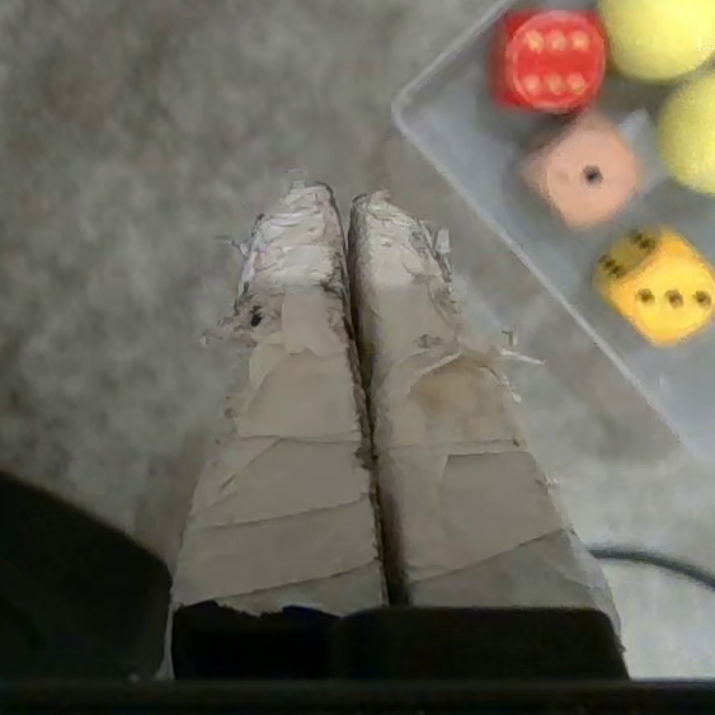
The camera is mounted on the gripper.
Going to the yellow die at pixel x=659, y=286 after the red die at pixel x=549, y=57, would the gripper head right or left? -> right
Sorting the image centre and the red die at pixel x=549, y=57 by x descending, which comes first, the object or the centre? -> the object
